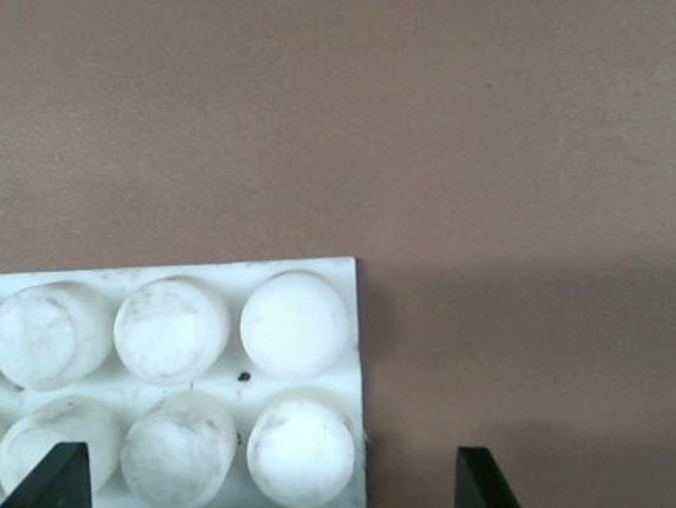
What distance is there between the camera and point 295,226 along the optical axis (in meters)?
0.179

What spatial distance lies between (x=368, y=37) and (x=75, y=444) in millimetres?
129

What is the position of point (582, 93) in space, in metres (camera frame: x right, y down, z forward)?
(0.067, -0.045, 0.176)

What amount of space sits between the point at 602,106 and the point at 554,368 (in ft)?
0.241

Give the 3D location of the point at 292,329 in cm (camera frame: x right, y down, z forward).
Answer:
(-1.1, 1.8, 15.5)

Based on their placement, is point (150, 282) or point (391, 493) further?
point (391, 493)

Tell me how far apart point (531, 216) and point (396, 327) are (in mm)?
48

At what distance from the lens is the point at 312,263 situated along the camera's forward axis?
0.175m

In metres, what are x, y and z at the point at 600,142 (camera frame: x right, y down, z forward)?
(0.072, -0.031, 0.176)

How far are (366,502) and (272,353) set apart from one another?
0.055m

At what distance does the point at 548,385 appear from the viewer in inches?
7.01

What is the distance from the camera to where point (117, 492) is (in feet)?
0.581

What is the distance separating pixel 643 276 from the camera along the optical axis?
177 mm

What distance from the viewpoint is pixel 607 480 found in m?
0.178

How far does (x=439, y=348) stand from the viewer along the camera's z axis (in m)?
0.179

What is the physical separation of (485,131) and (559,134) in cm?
2.0

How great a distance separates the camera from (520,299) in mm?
178

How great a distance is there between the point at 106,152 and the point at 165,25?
4.0 cm

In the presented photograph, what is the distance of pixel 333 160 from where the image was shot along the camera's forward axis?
178mm
